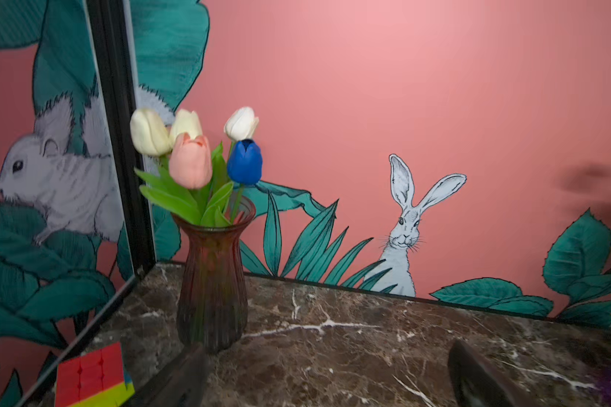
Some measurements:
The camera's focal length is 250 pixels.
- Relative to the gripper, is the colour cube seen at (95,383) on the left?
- Yep.
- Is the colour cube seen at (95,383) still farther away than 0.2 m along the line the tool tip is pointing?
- Nope.
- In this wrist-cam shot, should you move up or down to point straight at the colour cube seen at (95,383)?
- Down.
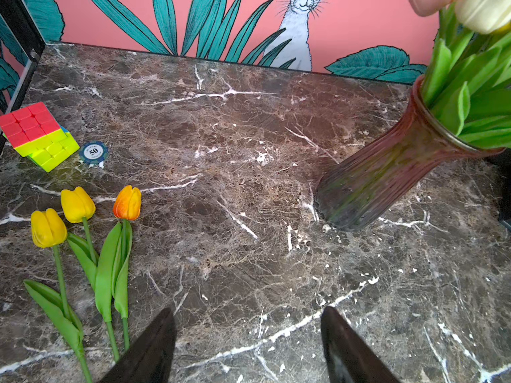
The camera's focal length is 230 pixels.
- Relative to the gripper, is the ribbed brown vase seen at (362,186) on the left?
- Nope.
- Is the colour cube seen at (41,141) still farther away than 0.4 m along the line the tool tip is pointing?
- Nope.
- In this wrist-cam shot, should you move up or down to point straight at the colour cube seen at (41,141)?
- Up.
